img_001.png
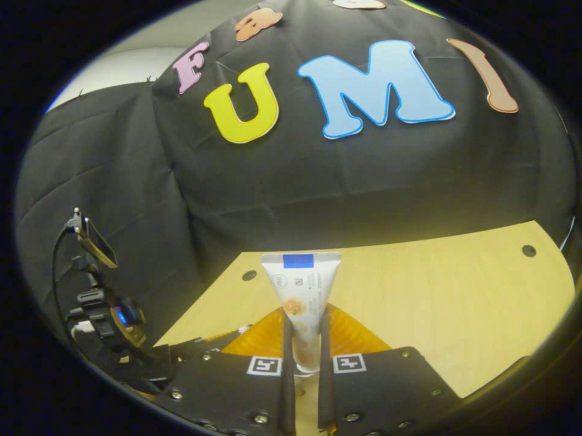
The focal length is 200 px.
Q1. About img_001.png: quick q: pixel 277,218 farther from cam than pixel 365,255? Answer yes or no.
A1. Yes.

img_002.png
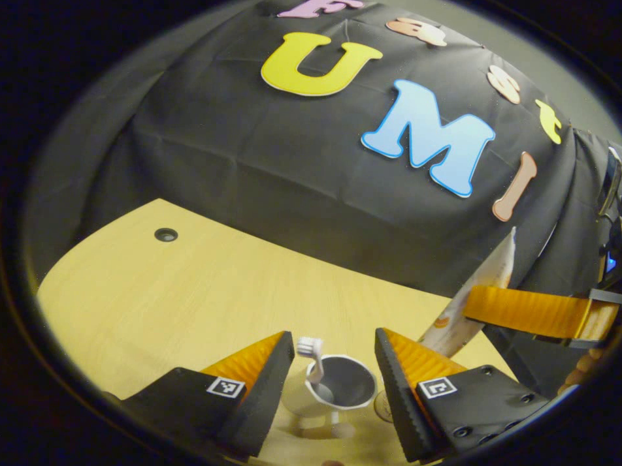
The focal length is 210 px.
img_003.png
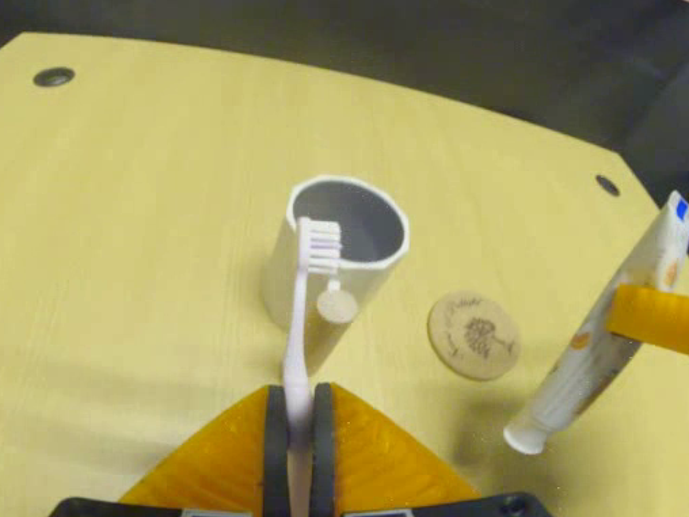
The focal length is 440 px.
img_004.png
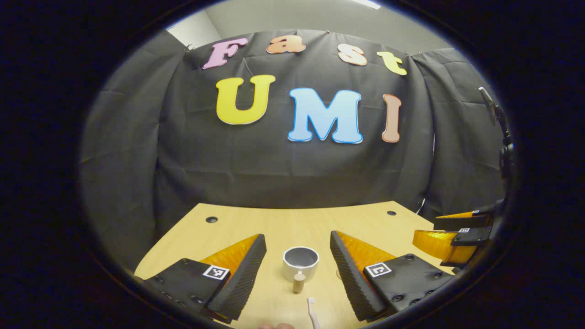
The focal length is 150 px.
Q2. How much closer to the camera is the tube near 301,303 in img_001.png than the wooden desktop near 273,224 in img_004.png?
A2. 50.7 cm.

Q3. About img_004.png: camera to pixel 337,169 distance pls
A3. 72.8 cm.

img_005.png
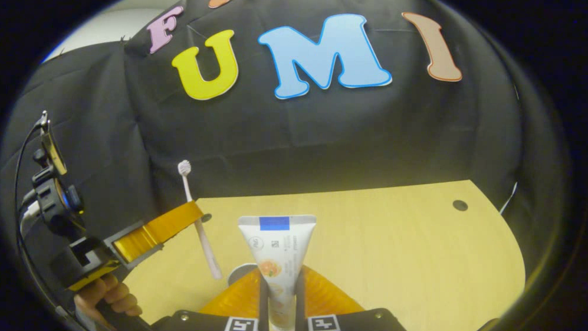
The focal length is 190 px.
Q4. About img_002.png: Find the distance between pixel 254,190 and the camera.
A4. 60.4 cm.

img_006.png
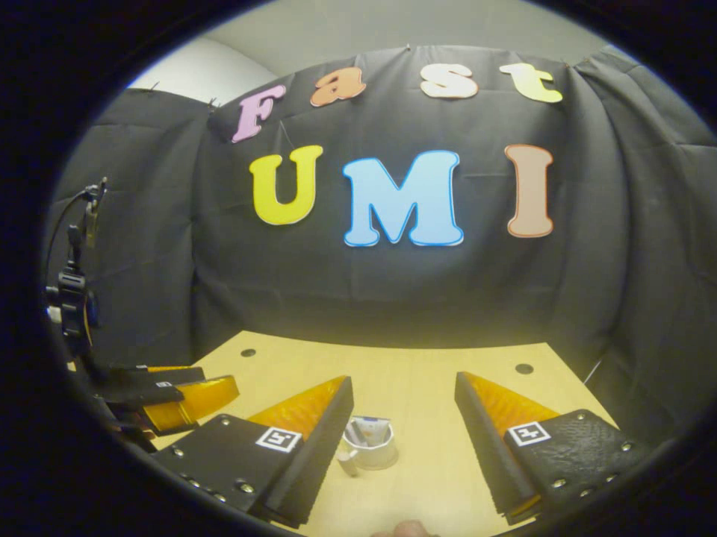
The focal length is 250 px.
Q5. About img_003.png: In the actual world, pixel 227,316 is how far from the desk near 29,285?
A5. 14.7 cm.

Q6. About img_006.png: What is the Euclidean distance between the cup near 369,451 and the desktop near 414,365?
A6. 39.0 cm.

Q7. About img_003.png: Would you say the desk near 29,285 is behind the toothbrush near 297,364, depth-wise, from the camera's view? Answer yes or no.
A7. Yes.

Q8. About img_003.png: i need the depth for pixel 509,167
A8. 56.3 cm.

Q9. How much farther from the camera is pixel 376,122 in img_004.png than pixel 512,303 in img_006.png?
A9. 9.1 cm.

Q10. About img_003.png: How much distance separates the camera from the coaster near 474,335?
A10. 34.3 cm.

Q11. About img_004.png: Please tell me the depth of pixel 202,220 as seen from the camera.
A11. 58.5 cm.

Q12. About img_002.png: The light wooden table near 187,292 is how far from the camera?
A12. 31.7 cm.

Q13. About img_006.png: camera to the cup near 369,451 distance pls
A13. 24.1 cm.

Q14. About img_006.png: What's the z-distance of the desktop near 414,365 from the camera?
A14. 60.2 cm.

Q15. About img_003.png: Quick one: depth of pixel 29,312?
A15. 23.5 cm.

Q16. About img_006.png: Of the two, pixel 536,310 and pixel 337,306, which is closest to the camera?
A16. Pixel 536,310.

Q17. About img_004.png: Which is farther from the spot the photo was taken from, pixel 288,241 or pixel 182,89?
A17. Pixel 182,89.

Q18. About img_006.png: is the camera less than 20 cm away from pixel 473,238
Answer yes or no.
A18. No.

